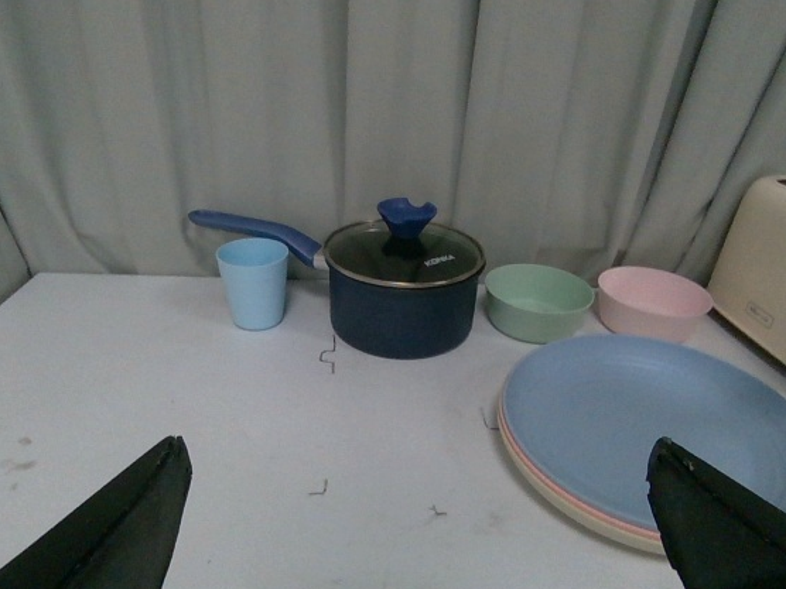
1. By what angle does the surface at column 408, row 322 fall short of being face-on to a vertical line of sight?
85°
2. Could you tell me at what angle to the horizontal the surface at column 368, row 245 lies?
5°
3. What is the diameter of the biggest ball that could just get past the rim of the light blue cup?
6.9cm
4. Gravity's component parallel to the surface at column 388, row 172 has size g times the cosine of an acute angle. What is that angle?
5°
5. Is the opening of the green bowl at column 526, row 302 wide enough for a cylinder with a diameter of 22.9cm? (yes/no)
no
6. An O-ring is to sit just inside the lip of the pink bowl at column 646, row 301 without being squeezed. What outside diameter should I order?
11.3cm
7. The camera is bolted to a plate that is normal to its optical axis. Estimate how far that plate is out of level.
61°
